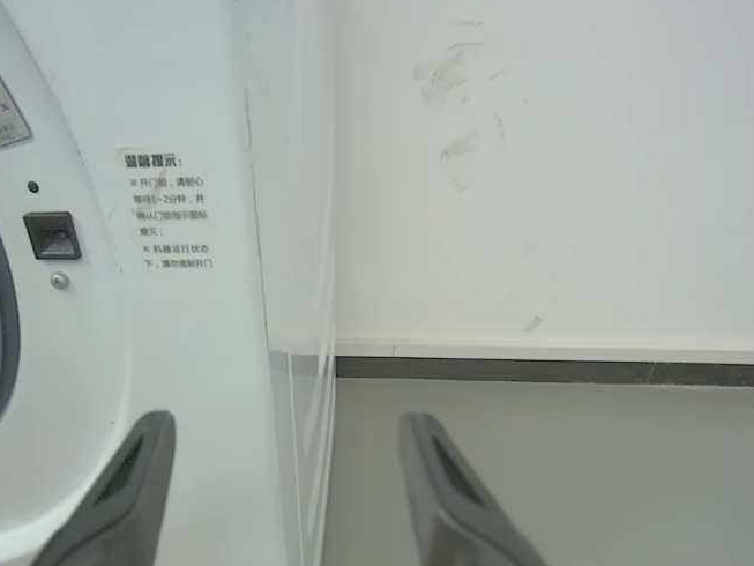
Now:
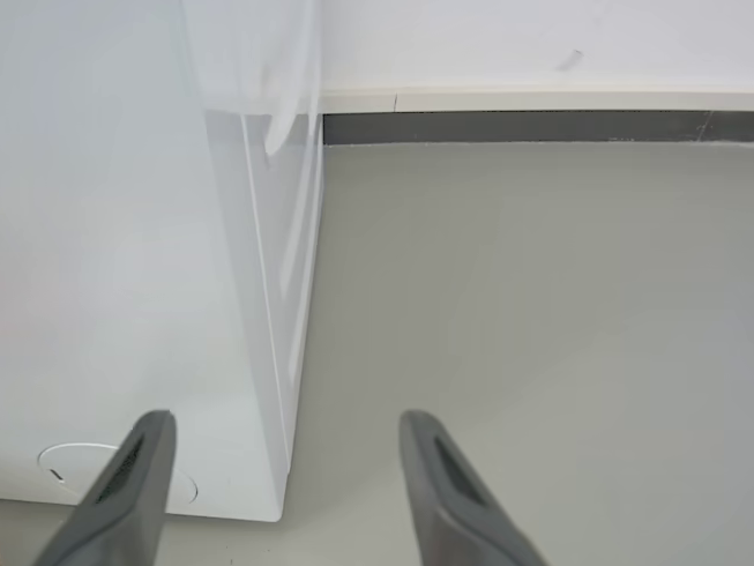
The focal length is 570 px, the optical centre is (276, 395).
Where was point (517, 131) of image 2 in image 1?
[496, 374]
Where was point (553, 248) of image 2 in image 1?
[532, 477]
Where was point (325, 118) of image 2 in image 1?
[337, 359]
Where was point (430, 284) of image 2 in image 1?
hidden
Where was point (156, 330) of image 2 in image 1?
out of view
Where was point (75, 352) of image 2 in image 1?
out of view
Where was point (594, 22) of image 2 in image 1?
[548, 300]
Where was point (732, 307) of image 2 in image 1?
[689, 533]
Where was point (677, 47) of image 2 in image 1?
[617, 318]
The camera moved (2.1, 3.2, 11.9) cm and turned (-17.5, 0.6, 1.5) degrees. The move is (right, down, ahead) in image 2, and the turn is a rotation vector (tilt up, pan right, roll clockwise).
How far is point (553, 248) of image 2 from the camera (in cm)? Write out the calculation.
Same point in image 1: (532, 477)
Lens distortion: small
Without the rotation = (532, 477) rotated by (17.5, -0.6, -1.5) degrees = (526, 295)
Shift in y = 295 − 248 = 47 px
Pixels from centre = 295 − 395 = -100 px
Depth = (focal length × move down − pixels from centre × move ahead) ÷ shift = (570 × 3.2 − (-100) × 11.9) ÷ 47 = (1824 − (-1190)) ÷ 47 = 3014 ÷ 47 = 64.1 cm
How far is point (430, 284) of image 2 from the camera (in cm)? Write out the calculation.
Same point in image 1: hidden, so can't triangulate
Depth by eye ≈ 62.2 cm
